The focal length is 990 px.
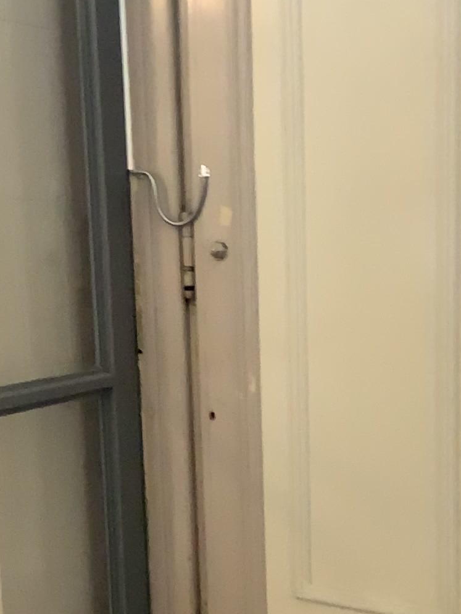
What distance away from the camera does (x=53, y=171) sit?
3144 millimetres

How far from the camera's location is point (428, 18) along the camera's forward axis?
2615 millimetres

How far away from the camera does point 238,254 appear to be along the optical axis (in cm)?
295

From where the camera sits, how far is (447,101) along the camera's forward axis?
260 cm

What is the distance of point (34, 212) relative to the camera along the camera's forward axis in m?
3.04

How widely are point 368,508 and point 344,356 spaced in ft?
1.44

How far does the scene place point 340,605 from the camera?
2842mm

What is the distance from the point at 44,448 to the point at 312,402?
0.86 meters

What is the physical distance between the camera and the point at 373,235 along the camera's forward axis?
2.73 m

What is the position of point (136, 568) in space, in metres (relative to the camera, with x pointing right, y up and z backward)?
(-0.30, -0.84, -3.12)

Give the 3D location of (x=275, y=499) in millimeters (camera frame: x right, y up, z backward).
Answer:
(134, -571, -2910)

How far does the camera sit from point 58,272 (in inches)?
124

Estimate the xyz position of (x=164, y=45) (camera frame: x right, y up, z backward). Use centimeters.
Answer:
(-20, 77, -302)

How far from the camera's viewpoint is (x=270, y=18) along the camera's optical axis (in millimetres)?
2840
